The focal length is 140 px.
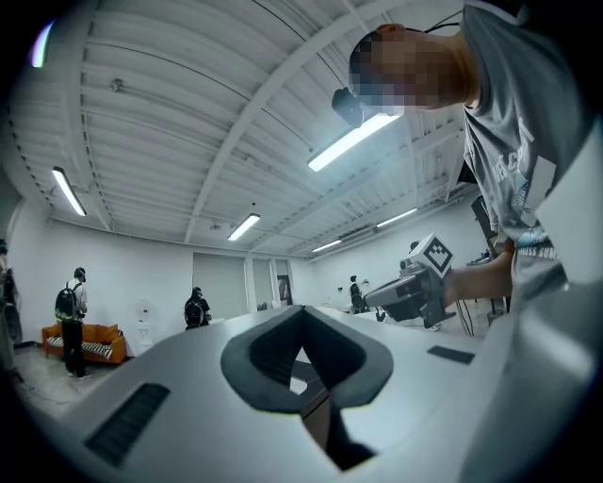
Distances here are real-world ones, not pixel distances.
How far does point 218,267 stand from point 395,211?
5.459 m

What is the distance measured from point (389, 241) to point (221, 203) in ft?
16.410

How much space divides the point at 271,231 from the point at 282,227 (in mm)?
363

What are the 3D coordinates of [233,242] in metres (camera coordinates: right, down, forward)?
(-2.031, 0.059, 3.945)

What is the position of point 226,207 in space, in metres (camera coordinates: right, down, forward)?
(-1.402, -0.629, 2.422)

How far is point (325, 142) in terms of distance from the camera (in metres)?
1.584

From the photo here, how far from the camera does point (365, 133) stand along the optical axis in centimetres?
117.9

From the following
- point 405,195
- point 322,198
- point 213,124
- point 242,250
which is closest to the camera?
point 213,124

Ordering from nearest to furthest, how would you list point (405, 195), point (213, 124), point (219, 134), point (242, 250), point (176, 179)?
point (213, 124)
point (219, 134)
point (176, 179)
point (405, 195)
point (242, 250)

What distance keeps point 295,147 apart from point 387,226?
164.70 inches

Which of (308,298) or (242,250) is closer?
(242,250)

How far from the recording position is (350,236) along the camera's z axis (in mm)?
4761

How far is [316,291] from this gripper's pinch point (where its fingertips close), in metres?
5.944

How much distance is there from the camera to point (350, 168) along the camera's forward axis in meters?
2.081

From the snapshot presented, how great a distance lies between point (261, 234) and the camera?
3.854 meters

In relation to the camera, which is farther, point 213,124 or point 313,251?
point 313,251

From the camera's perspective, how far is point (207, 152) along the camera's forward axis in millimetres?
1350

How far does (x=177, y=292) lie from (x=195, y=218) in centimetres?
196.3

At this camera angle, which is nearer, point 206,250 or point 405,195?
point 405,195

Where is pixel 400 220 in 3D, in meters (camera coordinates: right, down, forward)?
(3.287, -0.689, 4.166)

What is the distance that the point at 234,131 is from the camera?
3.550 ft

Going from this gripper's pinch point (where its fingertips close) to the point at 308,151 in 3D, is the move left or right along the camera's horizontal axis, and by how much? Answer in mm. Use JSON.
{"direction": "right", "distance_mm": 75}

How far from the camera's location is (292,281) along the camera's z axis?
515.9cm

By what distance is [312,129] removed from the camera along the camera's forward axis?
139.1 cm

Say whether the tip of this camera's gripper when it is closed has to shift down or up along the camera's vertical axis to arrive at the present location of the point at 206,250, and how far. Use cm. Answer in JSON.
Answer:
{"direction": "down", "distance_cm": 21.4}

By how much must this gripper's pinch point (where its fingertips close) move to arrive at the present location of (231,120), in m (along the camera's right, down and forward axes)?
(-0.725, -1.275, 0.984)

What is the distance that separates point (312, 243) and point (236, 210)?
2897 millimetres
